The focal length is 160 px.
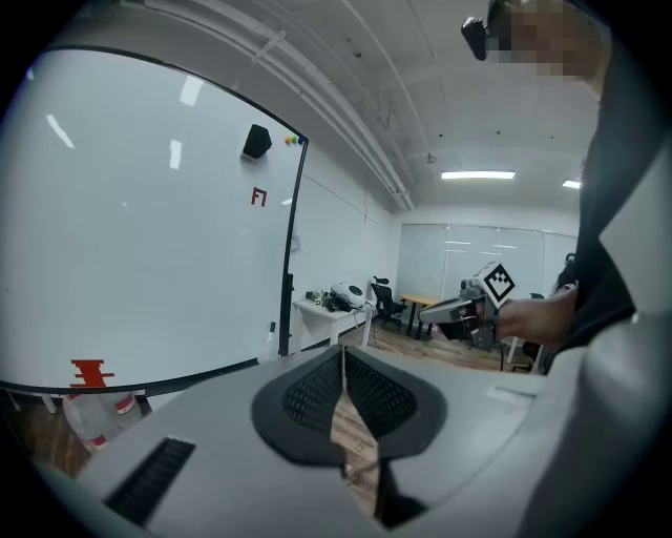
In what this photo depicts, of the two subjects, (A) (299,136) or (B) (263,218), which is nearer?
(B) (263,218)

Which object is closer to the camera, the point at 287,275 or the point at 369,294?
the point at 287,275

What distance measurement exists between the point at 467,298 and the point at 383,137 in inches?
118.94

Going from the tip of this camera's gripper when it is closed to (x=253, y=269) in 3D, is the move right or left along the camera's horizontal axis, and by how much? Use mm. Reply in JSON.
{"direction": "left", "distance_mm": 281}

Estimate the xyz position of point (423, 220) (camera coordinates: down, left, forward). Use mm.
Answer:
(-1144, -2025, 3400)

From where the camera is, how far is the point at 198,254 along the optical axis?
341 mm

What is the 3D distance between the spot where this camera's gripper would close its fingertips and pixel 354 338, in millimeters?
2679

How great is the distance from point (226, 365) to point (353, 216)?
249.1 centimetres

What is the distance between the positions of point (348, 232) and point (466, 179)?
3.13 metres

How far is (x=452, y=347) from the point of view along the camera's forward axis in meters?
2.27

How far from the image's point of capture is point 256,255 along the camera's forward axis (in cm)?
48.3

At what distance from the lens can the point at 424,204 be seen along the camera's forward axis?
11.076 ft

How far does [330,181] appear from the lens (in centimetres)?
202.8

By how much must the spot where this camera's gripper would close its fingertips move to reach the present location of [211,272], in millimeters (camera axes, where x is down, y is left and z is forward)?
(-42, 358, 262)

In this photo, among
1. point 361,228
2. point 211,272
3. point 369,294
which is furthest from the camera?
point 369,294

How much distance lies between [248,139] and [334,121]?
1623 millimetres

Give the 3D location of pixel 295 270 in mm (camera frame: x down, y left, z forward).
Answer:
(24, 472, 1729)

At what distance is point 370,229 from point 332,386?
10.057 feet

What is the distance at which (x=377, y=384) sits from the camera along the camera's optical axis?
0.07 metres

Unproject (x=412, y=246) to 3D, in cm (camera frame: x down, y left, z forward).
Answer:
(-52.3, -175.7, 353.9)

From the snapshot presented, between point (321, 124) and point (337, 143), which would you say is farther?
point (337, 143)

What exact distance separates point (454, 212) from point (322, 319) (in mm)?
3553

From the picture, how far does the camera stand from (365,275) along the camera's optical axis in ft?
9.77

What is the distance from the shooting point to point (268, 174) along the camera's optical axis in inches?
18.47

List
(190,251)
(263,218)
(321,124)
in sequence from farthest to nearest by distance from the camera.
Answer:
(321,124), (263,218), (190,251)

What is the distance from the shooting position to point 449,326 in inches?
11.22

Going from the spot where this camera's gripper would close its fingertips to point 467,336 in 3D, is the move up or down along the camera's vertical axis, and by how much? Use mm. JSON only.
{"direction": "down", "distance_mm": 92}
